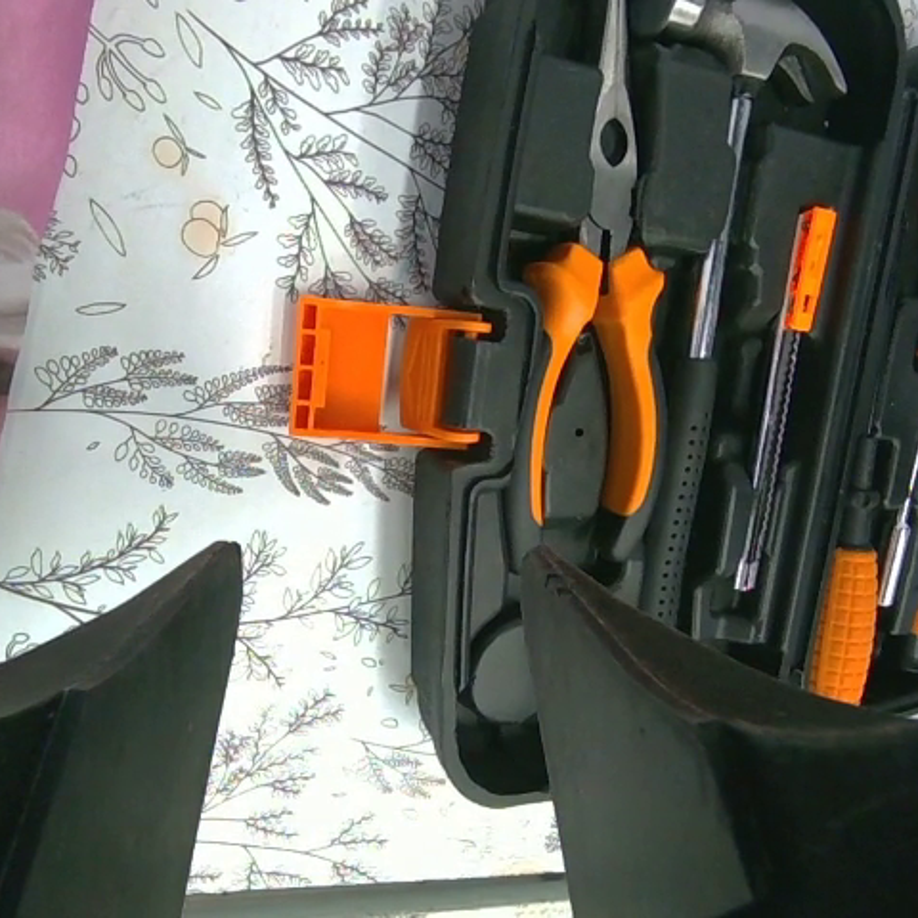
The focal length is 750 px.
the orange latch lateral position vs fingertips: 10 mm to the left.
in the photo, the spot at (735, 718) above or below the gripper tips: Below.
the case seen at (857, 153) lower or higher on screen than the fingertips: Higher.
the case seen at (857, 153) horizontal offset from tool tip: 150 mm to the right.
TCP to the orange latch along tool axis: 70 mm.
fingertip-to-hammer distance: 190 mm.
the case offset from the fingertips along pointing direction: 144 mm.
